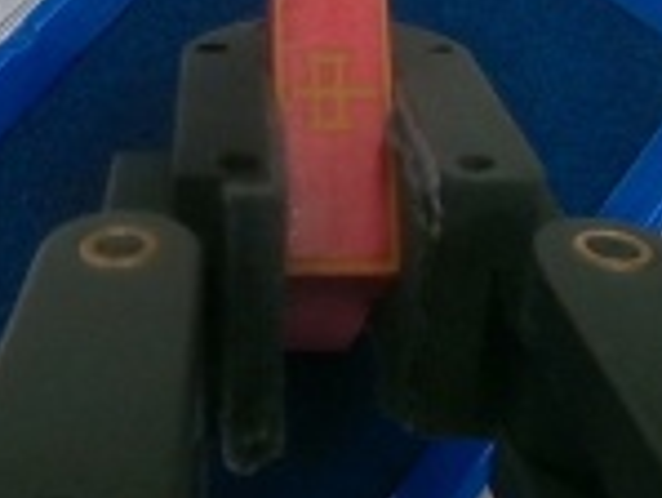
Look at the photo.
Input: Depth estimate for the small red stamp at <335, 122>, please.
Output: 10.0 cm
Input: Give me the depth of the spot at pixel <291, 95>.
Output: 10.1 cm
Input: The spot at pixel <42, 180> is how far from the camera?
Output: 12.0 cm
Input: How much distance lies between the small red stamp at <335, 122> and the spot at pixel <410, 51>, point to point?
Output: 1.5 cm
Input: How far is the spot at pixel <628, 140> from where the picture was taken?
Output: 13.1 cm
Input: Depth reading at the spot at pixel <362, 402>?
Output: 11.7 cm
